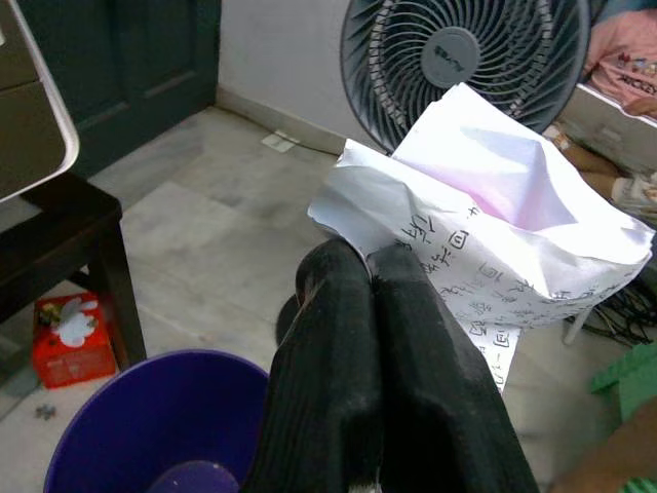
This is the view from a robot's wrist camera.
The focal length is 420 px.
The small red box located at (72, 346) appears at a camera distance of 71.0 centimeters.
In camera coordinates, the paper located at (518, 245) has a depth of 9.1 centimeters.
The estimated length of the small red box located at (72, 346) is 15.5 centimeters.
